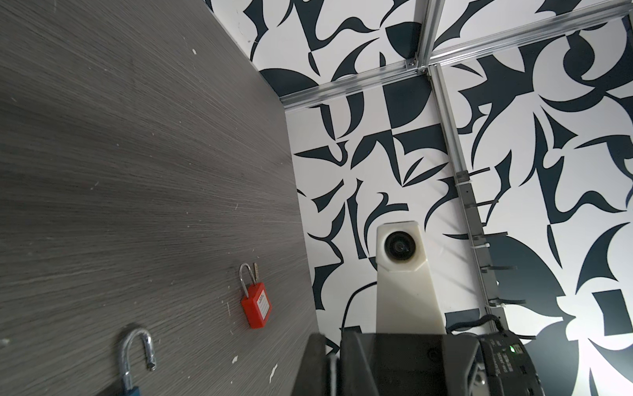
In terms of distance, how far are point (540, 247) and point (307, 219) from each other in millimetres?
612

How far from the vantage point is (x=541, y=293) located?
62.5 cm

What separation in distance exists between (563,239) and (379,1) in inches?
27.06

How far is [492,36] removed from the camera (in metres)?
0.692

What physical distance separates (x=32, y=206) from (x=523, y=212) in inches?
33.79

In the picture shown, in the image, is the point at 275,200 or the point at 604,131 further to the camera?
the point at 604,131

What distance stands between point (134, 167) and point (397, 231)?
0.238 m

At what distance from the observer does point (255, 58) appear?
2.107 ft

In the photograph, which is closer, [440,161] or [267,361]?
[267,361]

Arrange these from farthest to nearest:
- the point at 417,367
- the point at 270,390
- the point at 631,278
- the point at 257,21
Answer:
1. the point at 631,278
2. the point at 257,21
3. the point at 270,390
4. the point at 417,367

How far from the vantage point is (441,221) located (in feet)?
2.301

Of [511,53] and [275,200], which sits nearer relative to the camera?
[275,200]

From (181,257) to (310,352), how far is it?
24.5 cm

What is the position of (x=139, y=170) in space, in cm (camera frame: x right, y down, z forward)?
(-16.4, -2.4, 25.5)

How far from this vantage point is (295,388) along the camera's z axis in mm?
67

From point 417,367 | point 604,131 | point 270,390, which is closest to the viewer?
point 417,367

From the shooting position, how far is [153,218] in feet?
0.846

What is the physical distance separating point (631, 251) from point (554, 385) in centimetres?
35.2

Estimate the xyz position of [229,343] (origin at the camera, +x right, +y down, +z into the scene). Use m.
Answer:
(-0.105, 0.167, 0.329)

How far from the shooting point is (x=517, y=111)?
683 millimetres

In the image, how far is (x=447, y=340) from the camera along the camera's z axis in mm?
154

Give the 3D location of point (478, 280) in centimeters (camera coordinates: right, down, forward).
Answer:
(42.3, 20.0, 66.5)

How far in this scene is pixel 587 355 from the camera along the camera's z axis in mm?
588
